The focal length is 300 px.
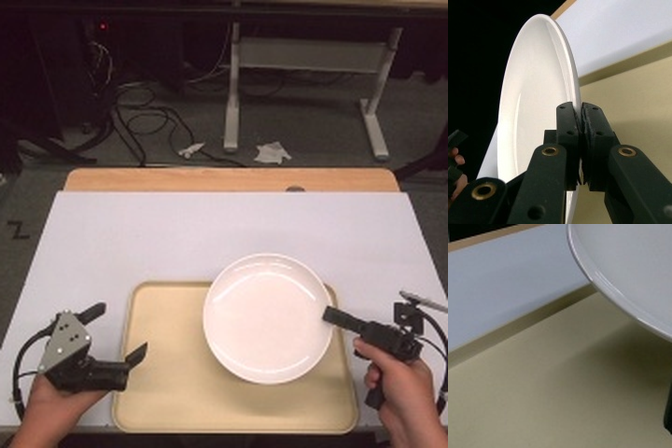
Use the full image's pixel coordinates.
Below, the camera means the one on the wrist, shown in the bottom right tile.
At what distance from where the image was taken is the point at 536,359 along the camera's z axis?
0.271 metres

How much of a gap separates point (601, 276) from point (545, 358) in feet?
0.304

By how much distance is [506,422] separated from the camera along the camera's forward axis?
0.209 m

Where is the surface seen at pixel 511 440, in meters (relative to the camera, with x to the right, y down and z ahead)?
(-0.033, 0.071, 0.197)

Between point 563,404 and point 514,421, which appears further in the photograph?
point 563,404

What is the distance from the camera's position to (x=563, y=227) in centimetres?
63.9

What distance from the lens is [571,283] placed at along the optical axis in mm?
417

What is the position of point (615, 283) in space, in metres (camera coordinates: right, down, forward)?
(0.039, -0.038, 0.236)

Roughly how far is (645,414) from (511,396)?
100mm

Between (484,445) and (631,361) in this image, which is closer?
(484,445)

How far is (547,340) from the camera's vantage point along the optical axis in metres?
0.296

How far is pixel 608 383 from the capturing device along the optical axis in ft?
0.850

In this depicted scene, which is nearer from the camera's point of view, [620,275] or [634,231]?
[620,275]

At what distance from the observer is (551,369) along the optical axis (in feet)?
0.864

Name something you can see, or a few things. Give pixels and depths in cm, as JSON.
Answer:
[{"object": "tray", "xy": [542, 429], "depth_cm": 21.0}]

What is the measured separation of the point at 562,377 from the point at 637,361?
7.5cm

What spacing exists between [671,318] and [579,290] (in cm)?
14.9

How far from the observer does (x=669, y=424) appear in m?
0.097
